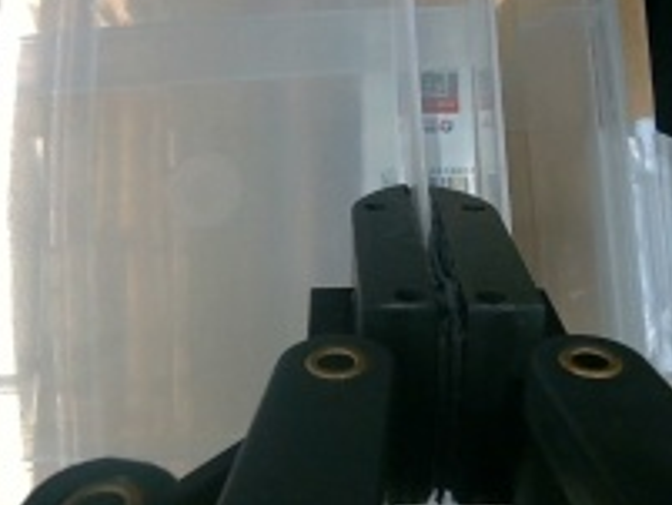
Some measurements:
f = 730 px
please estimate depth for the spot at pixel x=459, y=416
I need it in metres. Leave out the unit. 0.085
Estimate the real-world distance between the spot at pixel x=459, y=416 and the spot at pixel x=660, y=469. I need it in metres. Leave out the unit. 0.027
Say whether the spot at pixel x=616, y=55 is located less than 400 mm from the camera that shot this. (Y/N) Y
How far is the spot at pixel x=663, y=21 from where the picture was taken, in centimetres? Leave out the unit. 34.7
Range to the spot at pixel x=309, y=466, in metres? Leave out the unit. 0.063
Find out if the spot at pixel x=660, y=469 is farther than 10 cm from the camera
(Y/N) N
